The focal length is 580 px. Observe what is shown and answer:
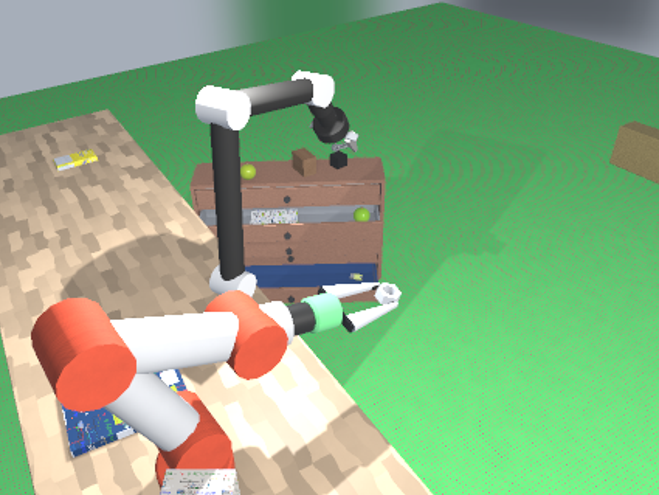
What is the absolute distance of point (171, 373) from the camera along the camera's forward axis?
43.30 inches

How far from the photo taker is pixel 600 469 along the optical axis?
1793mm

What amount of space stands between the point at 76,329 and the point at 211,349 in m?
0.200

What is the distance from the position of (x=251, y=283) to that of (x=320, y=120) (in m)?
0.394

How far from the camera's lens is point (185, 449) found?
82.9 cm

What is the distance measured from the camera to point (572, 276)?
2.523m

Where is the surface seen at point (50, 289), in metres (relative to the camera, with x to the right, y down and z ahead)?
(-0.665, 0.099, 1.331)

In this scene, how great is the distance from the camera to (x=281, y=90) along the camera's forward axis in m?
1.087

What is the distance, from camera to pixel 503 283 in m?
2.493

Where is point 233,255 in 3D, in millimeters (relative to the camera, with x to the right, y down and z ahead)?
(-188, 15, 1114)

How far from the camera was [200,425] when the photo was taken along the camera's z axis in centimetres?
85.6

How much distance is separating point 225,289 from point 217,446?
35.6 centimetres

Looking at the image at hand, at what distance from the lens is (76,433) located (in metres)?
0.987

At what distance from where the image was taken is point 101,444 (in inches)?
38.71

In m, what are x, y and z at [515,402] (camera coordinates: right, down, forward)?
(0.612, 0.513, 1.989)
